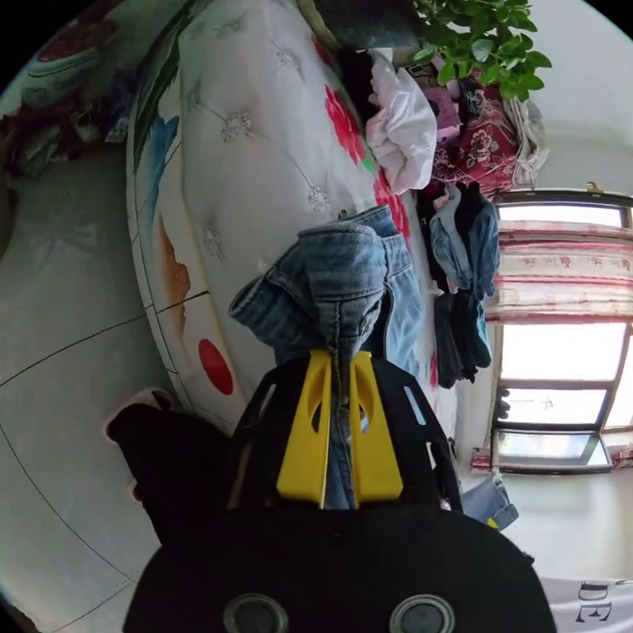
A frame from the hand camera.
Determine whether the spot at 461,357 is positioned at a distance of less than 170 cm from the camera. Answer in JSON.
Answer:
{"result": true}
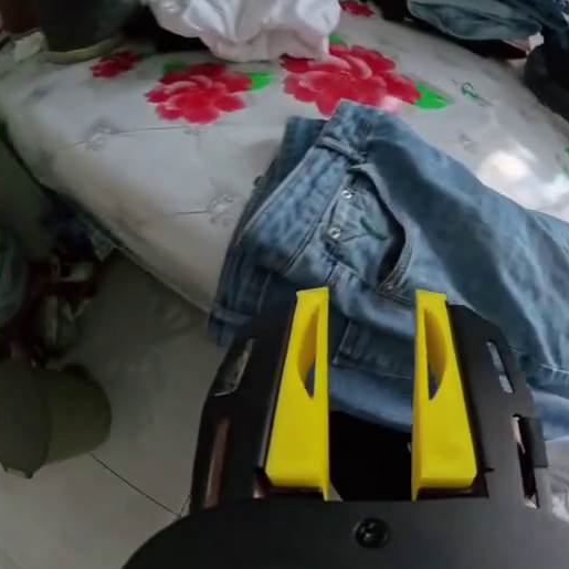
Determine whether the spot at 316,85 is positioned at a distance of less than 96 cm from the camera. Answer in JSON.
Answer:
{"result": true}
